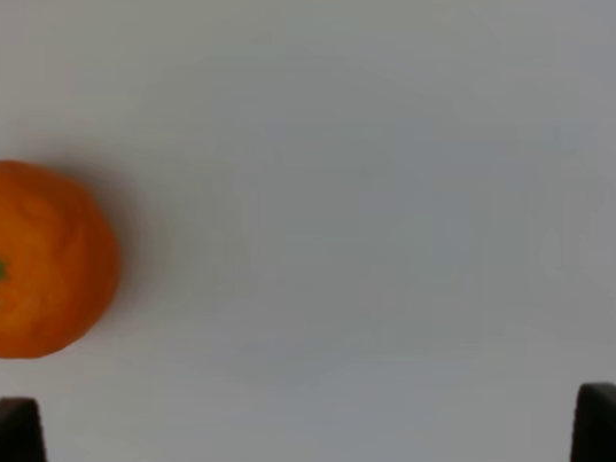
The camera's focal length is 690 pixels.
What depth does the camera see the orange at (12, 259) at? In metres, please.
Approx. 0.237 m.

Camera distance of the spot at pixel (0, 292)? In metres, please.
Approx. 0.237 m.

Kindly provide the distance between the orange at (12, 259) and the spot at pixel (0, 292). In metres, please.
Approx. 0.012 m.

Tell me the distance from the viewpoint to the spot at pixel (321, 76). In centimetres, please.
Approx. 30.4 cm.

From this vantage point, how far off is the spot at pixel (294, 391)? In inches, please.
Approx. 11.7 in.

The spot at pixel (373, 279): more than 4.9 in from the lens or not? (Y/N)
Y.

